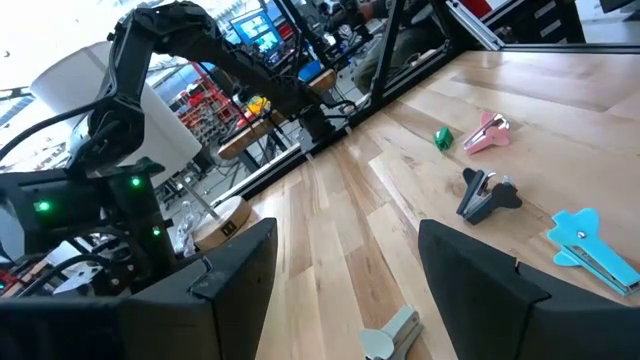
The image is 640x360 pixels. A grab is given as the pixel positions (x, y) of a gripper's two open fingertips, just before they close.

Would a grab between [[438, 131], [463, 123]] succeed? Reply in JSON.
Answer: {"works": false, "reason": "misses"}

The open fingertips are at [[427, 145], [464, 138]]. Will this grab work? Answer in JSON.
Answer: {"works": true}

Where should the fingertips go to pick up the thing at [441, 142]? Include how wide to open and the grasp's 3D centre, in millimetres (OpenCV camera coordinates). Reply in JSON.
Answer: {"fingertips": [[432, 145], [458, 138]], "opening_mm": 39, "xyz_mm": [174, -59, 457]}

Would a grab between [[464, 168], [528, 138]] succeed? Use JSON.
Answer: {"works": false, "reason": "misses"}

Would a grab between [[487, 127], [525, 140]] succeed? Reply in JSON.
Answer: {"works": true}

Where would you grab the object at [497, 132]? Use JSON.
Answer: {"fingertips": [[458, 155], [519, 128]]}

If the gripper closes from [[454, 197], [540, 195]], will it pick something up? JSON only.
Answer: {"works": true}

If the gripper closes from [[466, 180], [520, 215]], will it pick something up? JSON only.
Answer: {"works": true}

